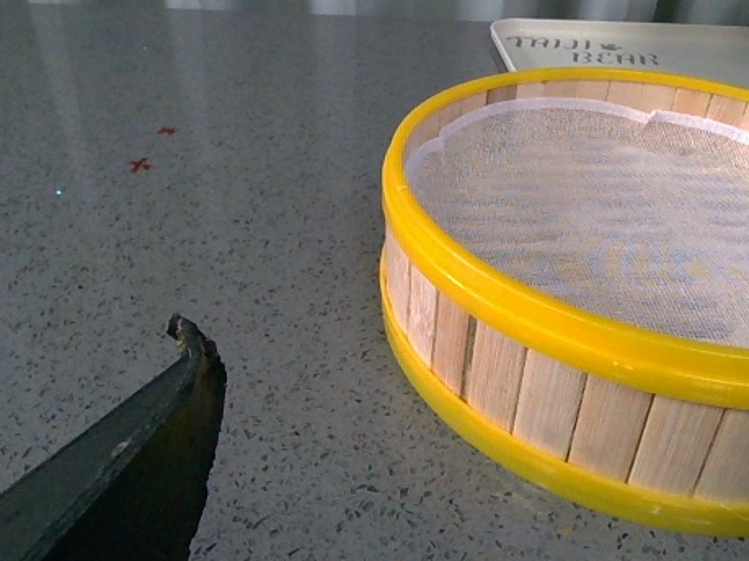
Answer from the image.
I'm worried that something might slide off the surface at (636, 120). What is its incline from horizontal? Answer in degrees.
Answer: 57
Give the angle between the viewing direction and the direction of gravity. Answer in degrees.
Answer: 53
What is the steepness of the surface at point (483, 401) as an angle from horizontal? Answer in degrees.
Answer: 89
